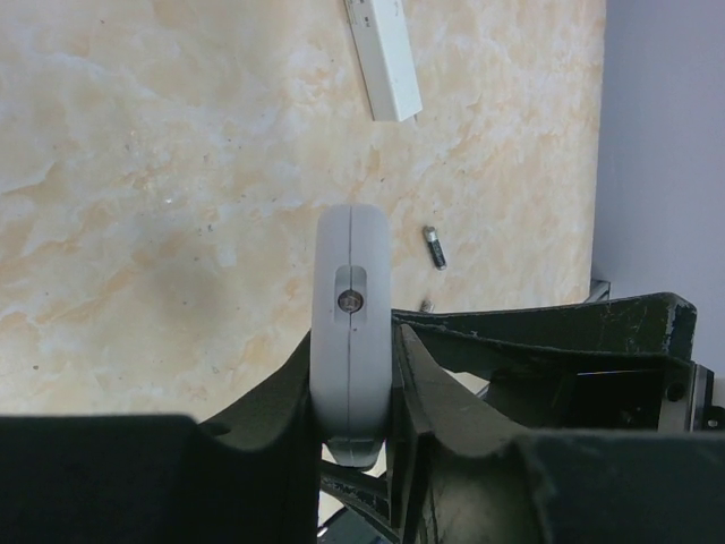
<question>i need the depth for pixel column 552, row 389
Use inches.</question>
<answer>7.0 inches</answer>
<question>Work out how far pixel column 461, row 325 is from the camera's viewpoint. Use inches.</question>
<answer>7.0 inches</answer>
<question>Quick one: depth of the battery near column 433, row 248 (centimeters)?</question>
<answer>42.6 centimeters</answer>
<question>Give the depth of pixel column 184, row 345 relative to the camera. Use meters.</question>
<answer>0.284 meters</answer>
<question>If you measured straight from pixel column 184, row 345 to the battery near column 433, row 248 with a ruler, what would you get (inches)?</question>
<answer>8.9 inches</answer>
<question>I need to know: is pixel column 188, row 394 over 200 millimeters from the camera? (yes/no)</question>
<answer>yes</answer>
